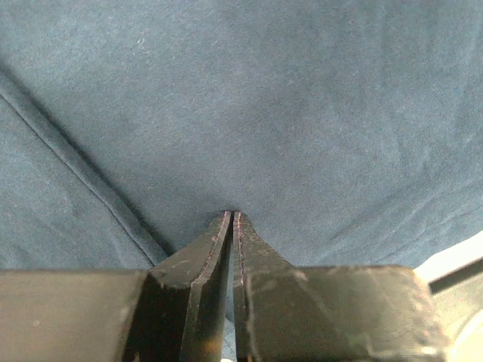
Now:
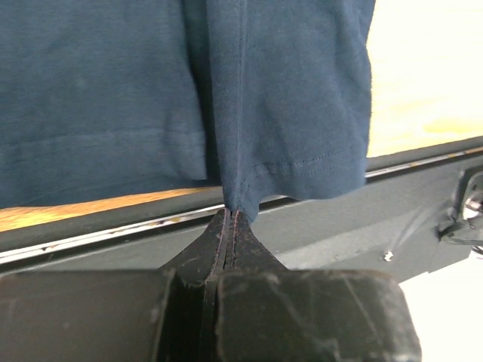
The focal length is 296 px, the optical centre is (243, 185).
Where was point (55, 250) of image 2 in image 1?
out of view
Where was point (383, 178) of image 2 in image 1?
hidden
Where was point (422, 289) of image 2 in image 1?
out of view
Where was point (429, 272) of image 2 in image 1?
out of view
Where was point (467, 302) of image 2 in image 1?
out of view
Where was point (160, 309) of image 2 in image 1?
on the gripper
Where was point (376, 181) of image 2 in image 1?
hidden
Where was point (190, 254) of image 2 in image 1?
on the gripper
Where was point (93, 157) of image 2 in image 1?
out of view
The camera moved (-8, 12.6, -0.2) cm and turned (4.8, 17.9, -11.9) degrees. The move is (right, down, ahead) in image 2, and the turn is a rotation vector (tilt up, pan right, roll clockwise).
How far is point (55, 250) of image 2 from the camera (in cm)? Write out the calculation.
Match in image 1: out of view, so can't triangulate
Depth by eye ≈ 15.2 cm
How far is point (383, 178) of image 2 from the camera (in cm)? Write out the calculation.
Match in image 1: hidden, so can't triangulate
Depth by eye ≈ 22.9 cm
